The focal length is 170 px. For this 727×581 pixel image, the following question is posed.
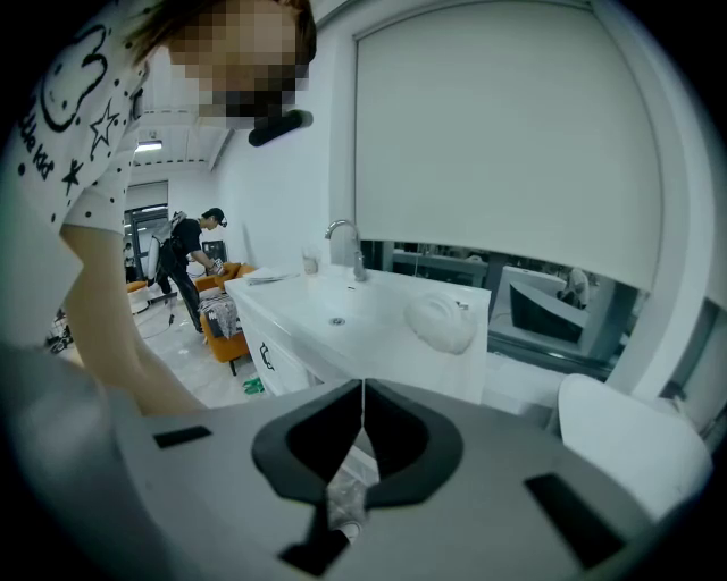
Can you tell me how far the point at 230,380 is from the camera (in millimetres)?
996

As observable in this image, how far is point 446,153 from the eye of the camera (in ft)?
1.877

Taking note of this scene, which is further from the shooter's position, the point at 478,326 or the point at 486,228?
the point at 486,228

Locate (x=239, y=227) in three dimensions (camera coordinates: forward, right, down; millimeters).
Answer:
(1848, -1599, -770)

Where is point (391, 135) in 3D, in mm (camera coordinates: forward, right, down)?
(683, 137, -759)

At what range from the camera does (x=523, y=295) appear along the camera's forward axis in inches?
36.39

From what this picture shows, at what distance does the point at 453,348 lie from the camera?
294 mm

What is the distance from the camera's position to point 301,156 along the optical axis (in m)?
0.860

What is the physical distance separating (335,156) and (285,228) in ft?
1.998

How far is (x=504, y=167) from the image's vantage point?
0.458m

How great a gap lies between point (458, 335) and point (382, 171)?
2.747ft

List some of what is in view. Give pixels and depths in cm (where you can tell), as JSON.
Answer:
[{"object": "person", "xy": [187, 255]}, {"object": "white counter", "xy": [374, 313], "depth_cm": 51.3}]

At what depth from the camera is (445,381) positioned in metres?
0.228

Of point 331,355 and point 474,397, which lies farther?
point 331,355

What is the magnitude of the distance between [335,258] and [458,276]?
0.881 meters

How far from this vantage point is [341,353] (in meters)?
0.280

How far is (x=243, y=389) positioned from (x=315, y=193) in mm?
1351

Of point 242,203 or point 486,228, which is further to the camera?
point 242,203
